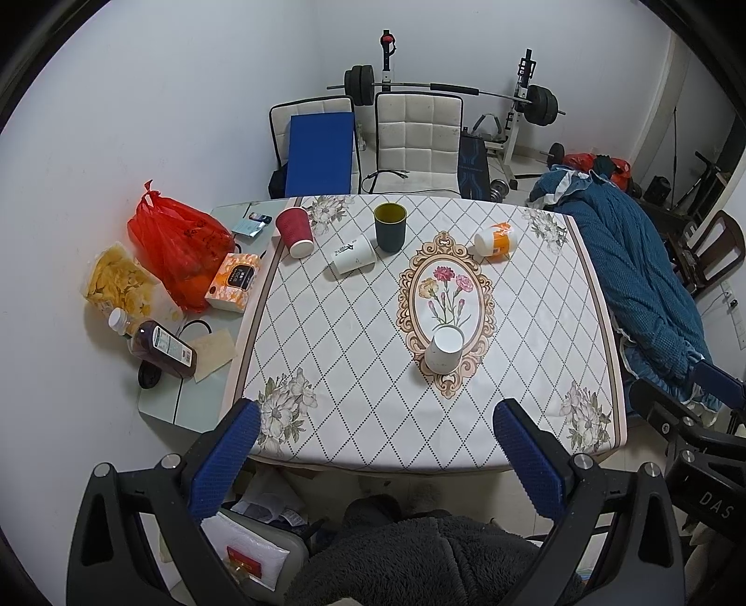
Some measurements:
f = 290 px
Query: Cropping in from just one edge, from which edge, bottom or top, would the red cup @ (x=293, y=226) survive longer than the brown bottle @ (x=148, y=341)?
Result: Bottom.
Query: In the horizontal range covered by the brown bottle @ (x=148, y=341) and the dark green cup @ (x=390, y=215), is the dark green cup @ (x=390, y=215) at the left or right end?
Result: Right.
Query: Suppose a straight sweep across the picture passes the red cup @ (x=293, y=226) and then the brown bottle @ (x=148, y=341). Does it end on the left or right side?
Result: Left.
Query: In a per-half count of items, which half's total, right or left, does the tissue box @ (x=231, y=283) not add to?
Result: Right.
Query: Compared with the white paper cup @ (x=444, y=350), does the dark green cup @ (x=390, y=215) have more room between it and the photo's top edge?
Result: No.
